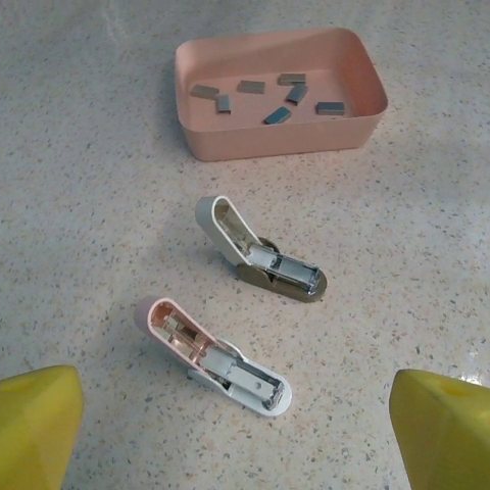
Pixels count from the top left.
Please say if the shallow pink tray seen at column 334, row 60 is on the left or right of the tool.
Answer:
right
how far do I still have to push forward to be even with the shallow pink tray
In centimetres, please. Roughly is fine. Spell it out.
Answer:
thirty-nine centimetres
